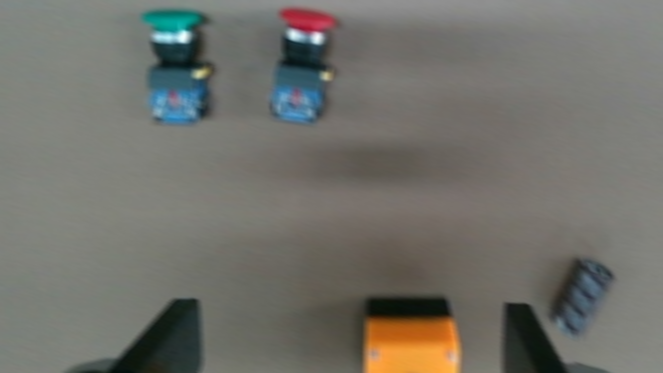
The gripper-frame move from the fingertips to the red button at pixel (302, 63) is 5.0 cm to the left, 8.1 cm up and 21.4 cm forward.
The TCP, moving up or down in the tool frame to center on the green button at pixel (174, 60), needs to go 8.3 cm up.
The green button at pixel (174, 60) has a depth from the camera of 35.9 cm.
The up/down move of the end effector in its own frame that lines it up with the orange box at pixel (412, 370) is 15.5 cm down.
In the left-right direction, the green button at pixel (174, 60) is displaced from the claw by 13.8 cm to the left.
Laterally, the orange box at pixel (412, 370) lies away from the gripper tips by 2.9 cm to the right.
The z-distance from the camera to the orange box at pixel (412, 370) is 39.9 cm.
